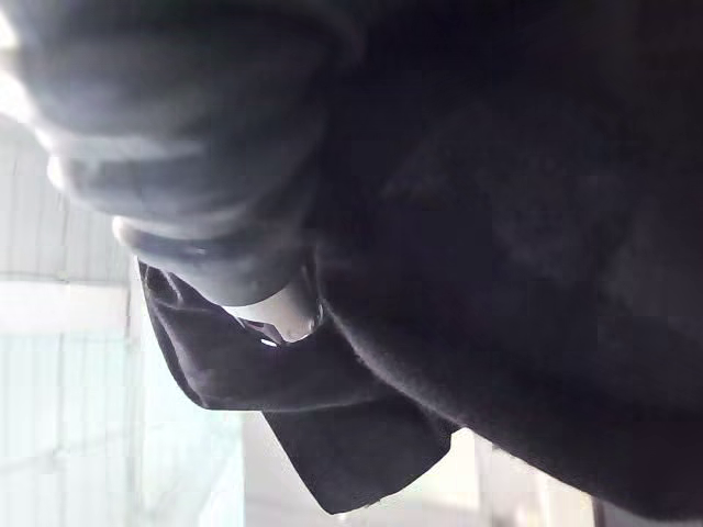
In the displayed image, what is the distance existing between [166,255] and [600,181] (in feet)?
0.238

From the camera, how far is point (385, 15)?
51 mm

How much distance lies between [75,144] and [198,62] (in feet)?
0.059

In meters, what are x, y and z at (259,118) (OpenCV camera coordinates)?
(-0.010, -0.019, 0.040)

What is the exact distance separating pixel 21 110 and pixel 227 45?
0.024 meters

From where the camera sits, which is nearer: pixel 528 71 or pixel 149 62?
pixel 149 62

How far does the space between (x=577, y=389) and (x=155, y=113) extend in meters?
0.077

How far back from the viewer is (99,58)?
3.0 cm

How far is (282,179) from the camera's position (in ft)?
0.164

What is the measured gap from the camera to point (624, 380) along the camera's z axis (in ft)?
0.186

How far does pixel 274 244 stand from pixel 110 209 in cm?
2.5

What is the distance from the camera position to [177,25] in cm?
3.3

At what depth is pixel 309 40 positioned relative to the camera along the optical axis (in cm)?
3.9

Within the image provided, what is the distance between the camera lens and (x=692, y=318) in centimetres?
4.7

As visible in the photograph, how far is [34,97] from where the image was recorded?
1.28 inches

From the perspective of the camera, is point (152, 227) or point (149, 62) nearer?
point (149, 62)

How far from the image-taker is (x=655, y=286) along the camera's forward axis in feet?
0.168

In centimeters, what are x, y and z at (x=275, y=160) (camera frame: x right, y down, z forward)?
(-1.0, -1.6, 4.6)

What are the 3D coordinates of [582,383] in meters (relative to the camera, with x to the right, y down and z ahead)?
(0.044, 0.020, 0.060)

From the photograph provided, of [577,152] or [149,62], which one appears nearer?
[149,62]
